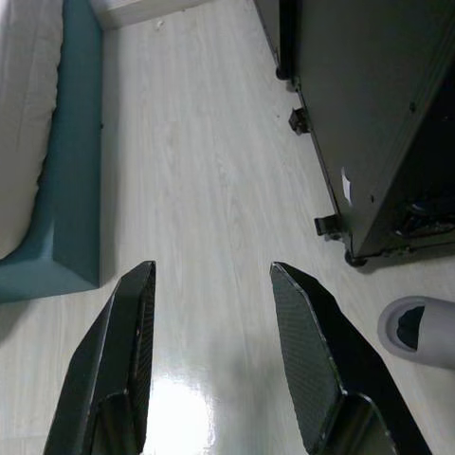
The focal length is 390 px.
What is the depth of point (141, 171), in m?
0.988
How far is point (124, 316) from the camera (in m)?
0.081
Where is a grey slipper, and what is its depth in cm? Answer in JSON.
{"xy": [433, 331], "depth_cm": 62.8}
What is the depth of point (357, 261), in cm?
68.4
